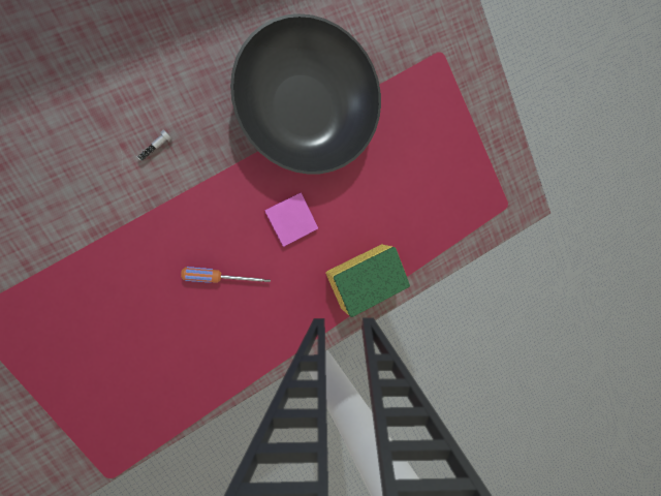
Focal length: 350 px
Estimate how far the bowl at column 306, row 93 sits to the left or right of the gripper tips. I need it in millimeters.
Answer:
left 24 millimeters
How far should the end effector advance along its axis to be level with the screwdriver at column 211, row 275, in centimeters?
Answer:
around 22.0 centimeters
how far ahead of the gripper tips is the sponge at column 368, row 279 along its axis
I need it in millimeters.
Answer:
around 231 millimeters
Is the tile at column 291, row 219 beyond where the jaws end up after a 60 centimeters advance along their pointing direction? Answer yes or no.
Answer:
no
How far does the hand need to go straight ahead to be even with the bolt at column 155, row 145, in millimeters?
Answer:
around 288 millimeters
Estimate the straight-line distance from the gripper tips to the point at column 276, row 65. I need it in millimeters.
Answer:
around 369 millimeters
